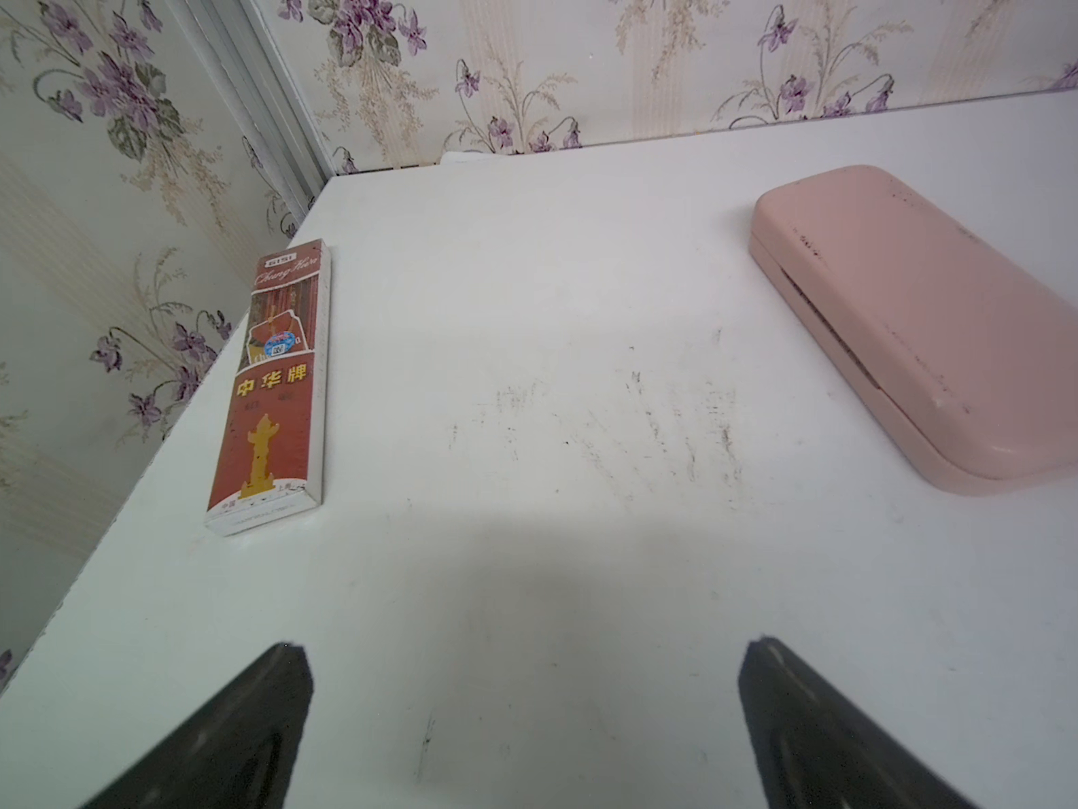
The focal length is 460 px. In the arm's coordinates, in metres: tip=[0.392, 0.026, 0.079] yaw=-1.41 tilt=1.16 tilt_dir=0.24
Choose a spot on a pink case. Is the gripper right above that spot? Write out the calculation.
Pink case: pixel (941, 331)
Where the gripper would land: (565, 712)
Offset right in the image ≈ 0.155 m
Offset up in the image ≈ 0.110 m
Image right, in the arm's axes = (cos(yaw), sin(yaw)) = (cos(-1.41), sin(-1.41)) = (0.160, -0.987)
Image up, in the arm's axes = (-sin(yaw), cos(yaw)) = (0.987, 0.160)
Move = offset right × image right + offset up × image up = 0.155 × (0.160, -0.987) + 0.110 × (0.987, 0.160) = (0.133, -0.135) m
Target = tip + move = (0.392, 0.026) + (0.133, -0.135) = (0.525, -0.109) m
Length of the move = √(0.133² + (-0.135)²) = 0.190 m
Lined up (within 0.02 m)? 0.190 ≥ 0.02, so no
